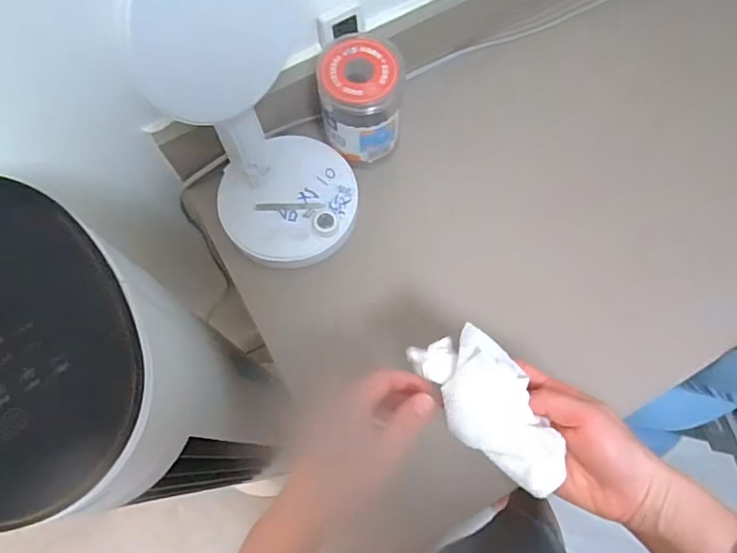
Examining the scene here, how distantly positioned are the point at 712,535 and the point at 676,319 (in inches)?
10.82

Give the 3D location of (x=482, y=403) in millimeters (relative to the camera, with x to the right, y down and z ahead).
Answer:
(80, 89, 371)

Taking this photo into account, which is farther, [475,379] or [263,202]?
[263,202]

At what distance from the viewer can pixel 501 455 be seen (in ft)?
1.21

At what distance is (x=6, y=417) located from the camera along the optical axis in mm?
338

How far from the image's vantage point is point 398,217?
60.8cm

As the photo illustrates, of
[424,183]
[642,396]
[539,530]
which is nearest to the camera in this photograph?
[642,396]

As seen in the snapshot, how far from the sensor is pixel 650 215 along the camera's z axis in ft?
1.89

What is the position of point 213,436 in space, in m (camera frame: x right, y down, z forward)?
(-0.144, 0.149, 0.493)

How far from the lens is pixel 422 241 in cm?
60.1

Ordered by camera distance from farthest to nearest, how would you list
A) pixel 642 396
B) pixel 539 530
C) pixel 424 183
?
pixel 539 530, pixel 424 183, pixel 642 396

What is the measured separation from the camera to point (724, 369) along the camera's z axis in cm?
54.7

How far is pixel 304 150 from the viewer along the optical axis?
582 millimetres

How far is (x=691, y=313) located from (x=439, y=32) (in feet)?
1.54

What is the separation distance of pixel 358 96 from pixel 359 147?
68 millimetres

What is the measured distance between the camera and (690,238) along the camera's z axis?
0.57m

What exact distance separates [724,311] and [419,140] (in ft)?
1.22

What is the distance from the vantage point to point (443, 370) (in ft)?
1.27

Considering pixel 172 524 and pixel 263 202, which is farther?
pixel 172 524

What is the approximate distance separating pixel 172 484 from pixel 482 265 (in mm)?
375

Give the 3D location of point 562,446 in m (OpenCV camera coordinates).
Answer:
(0.131, 0.116, 0.358)

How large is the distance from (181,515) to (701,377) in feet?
3.73

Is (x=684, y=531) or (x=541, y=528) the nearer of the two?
(x=684, y=531)
